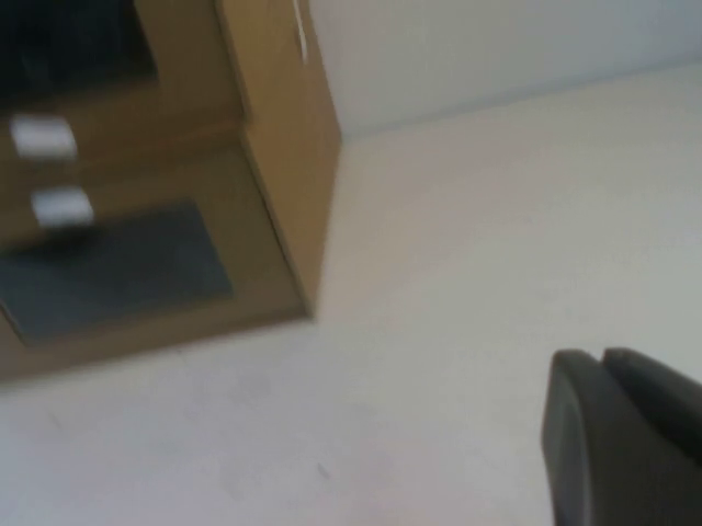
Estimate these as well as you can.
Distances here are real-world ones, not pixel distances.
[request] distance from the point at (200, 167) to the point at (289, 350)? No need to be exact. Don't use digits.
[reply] fourteen centimetres
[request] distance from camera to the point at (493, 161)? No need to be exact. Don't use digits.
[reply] sixty-one centimetres
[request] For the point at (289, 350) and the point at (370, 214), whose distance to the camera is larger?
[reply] the point at (370, 214)
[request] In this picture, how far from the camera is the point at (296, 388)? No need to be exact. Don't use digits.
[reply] forty-two centimetres
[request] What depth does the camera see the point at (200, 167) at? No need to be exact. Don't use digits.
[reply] forty centimetres
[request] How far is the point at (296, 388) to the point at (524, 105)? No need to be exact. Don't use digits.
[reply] forty-four centimetres
